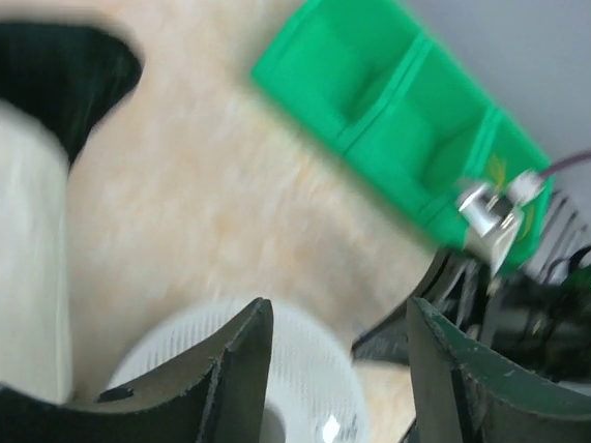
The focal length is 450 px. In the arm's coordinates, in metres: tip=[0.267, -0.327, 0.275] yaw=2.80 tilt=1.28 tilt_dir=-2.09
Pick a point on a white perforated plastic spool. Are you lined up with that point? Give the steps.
White perforated plastic spool: pixel (315, 399)
Going straight down, the gripper lands at: (176, 369)
Offset right in the picture ≈ 0.093 m
Offset up in the picture ≈ -0.021 m
Picture right, in the arm's axes = (cos(yaw), sin(yaw)) = (cos(2.80), sin(2.80)) = (-0.942, 0.335)
Picture up, in the arm's axes = (-sin(yaw), cos(yaw)) = (-0.335, -0.942)
Move = offset right × picture right + offset up × picture up = 0.093 × (-0.942, 0.335) + (-0.021) × (-0.335, -0.942) = (-0.081, 0.051) m
Goal = tip + move = (0.267, -0.327) + (-0.081, 0.051) = (0.186, -0.276) m
Distance to move = √((-0.081)² + 0.051²) = 0.096 m
Lined up (within 0.02 m)? 0.096 ≥ 0.02, so no
